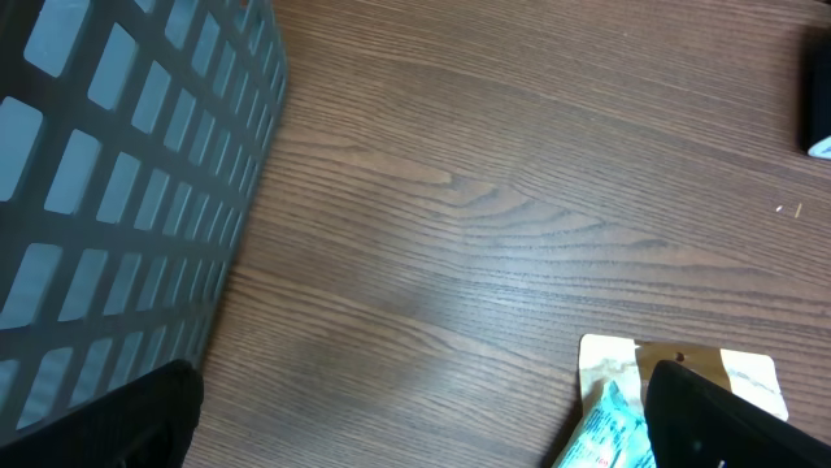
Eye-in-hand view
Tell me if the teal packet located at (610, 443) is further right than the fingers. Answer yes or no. yes
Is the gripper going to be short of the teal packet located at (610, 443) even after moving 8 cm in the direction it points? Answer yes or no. yes
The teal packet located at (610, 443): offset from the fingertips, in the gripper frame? right: 13.8 cm, down: 19.1 cm, forward: 13.1 cm
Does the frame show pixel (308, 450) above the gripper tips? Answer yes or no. no
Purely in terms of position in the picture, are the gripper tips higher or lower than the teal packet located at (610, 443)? higher
